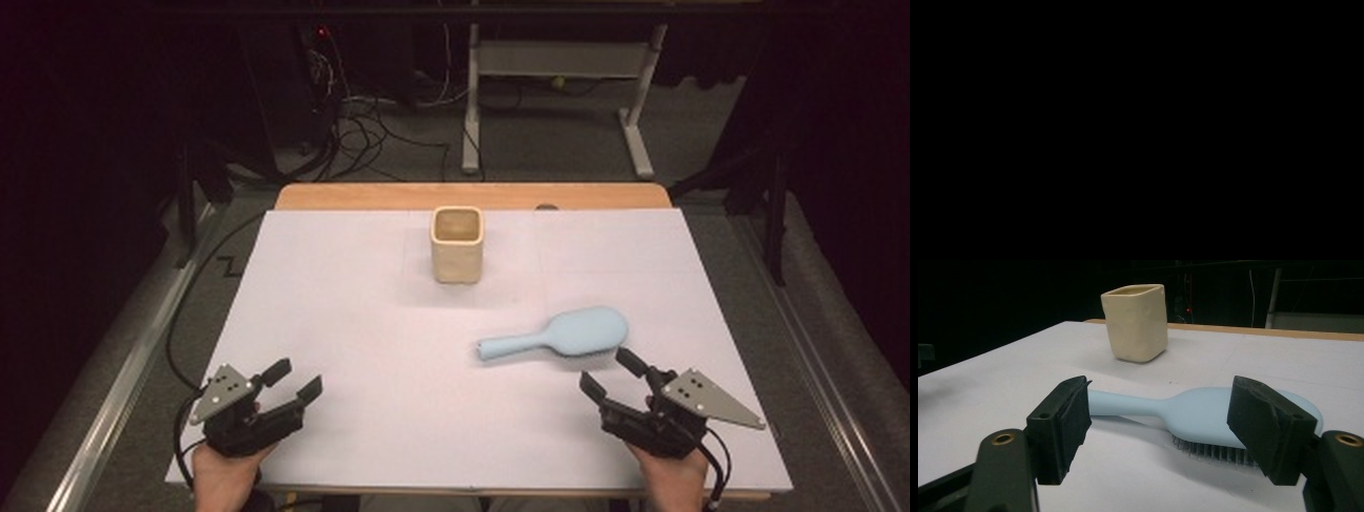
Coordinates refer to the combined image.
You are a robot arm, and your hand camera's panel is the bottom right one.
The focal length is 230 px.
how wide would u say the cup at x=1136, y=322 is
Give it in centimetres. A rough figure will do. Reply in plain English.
Edge to edge, the cup at x=1136, y=322 spans 9 centimeters.

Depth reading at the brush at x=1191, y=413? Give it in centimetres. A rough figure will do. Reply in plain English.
Relative to the camera, the brush at x=1191, y=413 sits at a depth of 19 centimeters.

